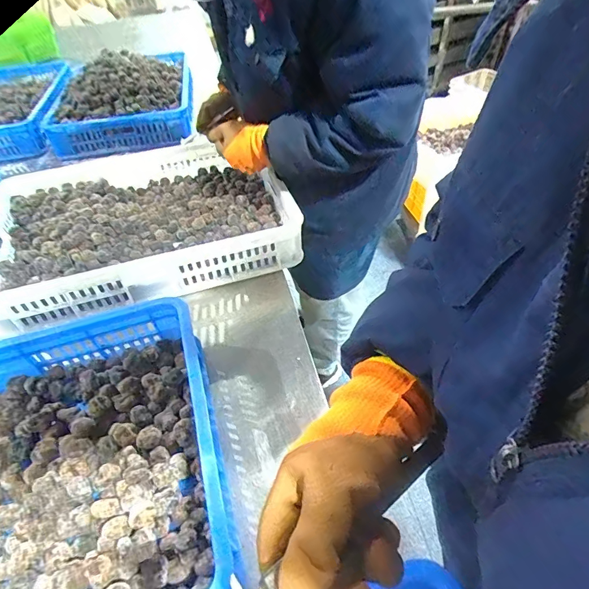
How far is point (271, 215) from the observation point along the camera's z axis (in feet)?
2.796

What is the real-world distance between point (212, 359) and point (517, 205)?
1.803ft

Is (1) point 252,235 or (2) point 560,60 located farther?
(1) point 252,235

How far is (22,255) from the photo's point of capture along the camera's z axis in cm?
77.2

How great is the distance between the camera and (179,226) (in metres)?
0.848

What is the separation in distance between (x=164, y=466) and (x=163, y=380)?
133 mm

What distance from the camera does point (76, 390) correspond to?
604 mm

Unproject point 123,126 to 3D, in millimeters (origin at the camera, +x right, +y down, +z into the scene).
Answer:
(-468, -460, 1099)

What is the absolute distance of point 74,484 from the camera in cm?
48.4

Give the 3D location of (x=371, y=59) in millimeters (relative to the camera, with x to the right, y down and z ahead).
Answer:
(106, -323, 553)

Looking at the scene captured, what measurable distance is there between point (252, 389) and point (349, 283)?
0.495 metres

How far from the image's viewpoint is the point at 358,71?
21.98 inches

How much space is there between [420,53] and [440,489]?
56.3 centimetres

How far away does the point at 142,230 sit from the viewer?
828mm

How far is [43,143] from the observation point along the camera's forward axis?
44.05 inches

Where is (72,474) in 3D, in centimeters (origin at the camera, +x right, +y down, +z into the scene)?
(-27.5, 22.2, 49.6)

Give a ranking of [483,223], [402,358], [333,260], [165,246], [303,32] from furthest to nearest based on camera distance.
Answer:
[333,260] > [165,246] > [303,32] > [402,358] > [483,223]

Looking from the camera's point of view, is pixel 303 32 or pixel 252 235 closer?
pixel 303 32

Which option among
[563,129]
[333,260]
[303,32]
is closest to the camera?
[563,129]

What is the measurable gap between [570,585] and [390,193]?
0.796m

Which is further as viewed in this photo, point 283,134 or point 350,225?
point 350,225

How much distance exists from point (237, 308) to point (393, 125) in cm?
40.4

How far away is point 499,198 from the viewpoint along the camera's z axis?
19.4 centimetres
